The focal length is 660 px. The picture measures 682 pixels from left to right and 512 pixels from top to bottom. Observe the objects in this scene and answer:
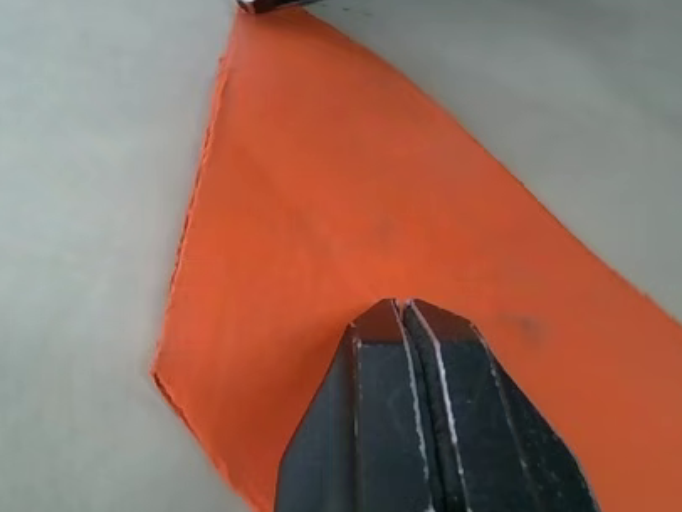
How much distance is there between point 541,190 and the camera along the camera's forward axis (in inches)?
4.85

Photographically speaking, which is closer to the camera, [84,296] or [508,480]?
[508,480]

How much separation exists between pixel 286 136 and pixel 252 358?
4.0cm

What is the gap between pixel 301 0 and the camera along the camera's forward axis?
0.131m

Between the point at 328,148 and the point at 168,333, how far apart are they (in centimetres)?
4.3

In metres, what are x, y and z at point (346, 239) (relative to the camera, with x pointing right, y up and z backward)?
(0.001, 0.003, -0.108)

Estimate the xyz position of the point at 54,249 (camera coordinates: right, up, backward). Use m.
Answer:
(-0.042, 0.001, -0.098)

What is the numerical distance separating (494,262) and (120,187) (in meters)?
0.063

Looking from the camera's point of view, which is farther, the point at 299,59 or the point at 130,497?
the point at 299,59

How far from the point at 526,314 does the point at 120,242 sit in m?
0.066

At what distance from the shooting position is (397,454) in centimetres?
6.2

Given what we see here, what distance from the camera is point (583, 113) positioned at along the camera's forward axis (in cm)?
13.6

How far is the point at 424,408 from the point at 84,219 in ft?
0.205

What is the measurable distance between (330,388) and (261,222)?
0.134 ft

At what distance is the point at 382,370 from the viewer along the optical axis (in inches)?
2.78

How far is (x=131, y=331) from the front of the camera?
0.097 metres

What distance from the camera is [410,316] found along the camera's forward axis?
0.081 metres

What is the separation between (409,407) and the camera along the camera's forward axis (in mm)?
67

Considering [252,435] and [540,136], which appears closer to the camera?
[252,435]

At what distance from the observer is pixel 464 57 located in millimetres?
136

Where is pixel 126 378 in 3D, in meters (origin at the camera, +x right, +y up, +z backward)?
(-0.031, -0.017, -0.094)

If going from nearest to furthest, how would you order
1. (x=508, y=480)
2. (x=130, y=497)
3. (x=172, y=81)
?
1. (x=508, y=480)
2. (x=130, y=497)
3. (x=172, y=81)

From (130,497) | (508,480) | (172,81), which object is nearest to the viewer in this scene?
(508,480)
